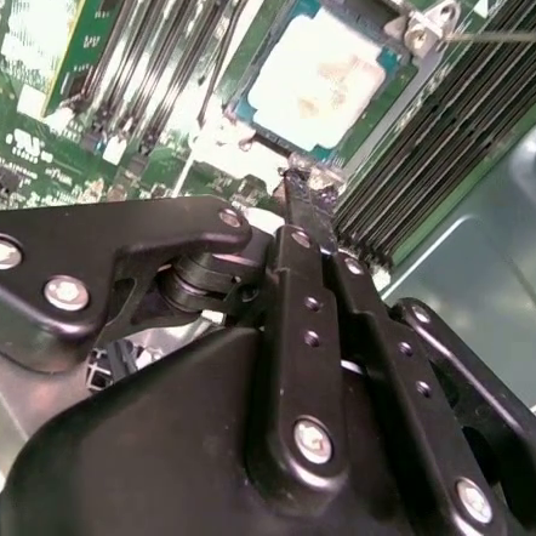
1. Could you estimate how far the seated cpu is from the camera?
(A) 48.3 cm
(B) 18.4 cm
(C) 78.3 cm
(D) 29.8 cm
(B)
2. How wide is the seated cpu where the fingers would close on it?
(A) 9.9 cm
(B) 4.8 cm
(B)
